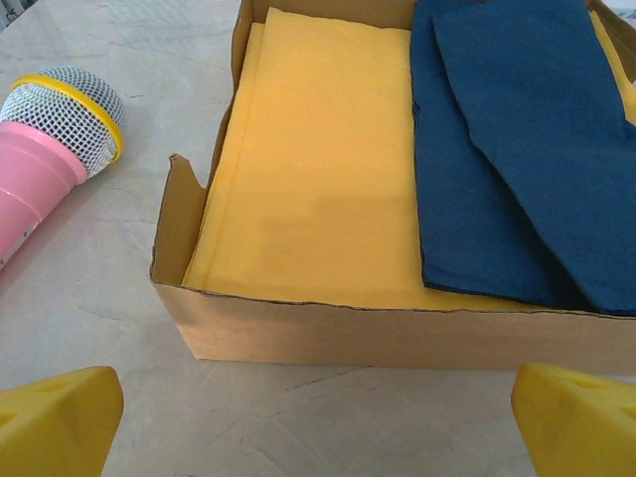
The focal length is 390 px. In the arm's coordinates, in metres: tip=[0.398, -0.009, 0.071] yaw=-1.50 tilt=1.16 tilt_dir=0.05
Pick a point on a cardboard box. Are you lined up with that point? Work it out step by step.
Cardboard box: at (235, 328)
Going straight down, the gripper lands at: (308, 441)
Gap right in the image ≈ -0.023 m
Gap up in the image ≈ 0.024 m
Image right, in the arm's axes = (cos(yaw), sin(yaw)) = (cos(-1.50), sin(-1.50)) = (0.071, -0.997)
Image up, in the arm's axes = (-sin(yaw), cos(yaw)) = (0.997, 0.071)
Move = gap right × image right + gap up × image up = -0.023 × (0.071, -0.997) + 0.024 × (0.997, 0.071) = (0.022, 0.025) m
Goal = tip + move = (0.398, -0.009) + (0.022, 0.025) = (0.420, 0.016) m
Length of the move = √(0.022² + 0.025²) = 0.033 m
Lined up (within 0.02 m)? 0.033 ≥ 0.02, so no
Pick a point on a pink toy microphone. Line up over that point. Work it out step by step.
Pink toy microphone: at (63, 113)
Going straight down, the gripper lands at: (308, 441)
Gap right in the image ≈ -0.111 m
Gap up in the image ≈ 0.121 m
Image right, in the arm's axes = (cos(yaw), sin(yaw)) = (cos(-1.50), sin(-1.50)) = (0.071, -0.997)
Image up, in the arm's axes = (-sin(yaw), cos(yaw)) = (0.997, 0.071)
Move = gap right × image right + gap up × image up = -0.111 × (0.071, -0.997) + 0.121 × (0.997, 0.071) = (0.113, 0.119) m
Goal = tip + move = (0.398, -0.009) + (0.113, 0.119) = (0.511, 0.110) m
Length of the move = √(0.113² + 0.119²) = 0.164 m
Lined up before the move (within 0.02 m)? 0.164 ≥ 0.02, so no
